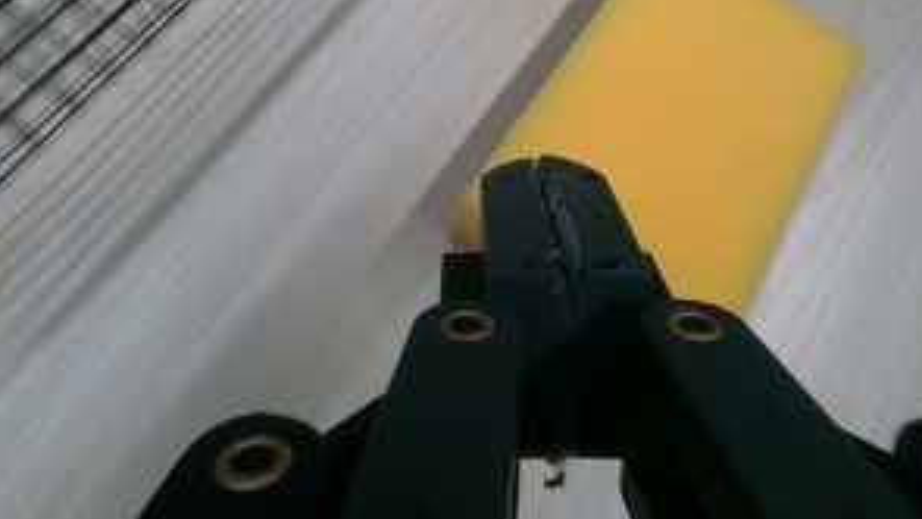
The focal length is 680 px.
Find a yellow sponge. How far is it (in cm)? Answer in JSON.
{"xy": [686, 101], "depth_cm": 17.8}
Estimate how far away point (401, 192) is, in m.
0.19
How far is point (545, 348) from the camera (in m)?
0.08
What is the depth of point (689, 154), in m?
0.17
